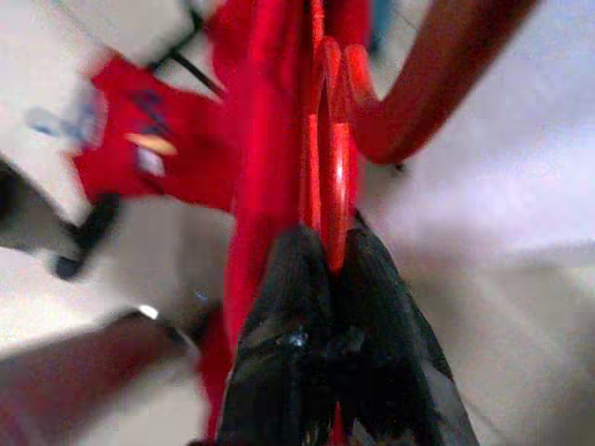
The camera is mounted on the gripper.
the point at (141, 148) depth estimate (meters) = 0.742
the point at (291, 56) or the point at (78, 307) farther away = point at (78, 307)
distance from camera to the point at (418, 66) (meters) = 0.064
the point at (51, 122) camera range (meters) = 0.742
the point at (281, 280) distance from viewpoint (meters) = 0.068
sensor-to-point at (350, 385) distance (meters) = 0.060
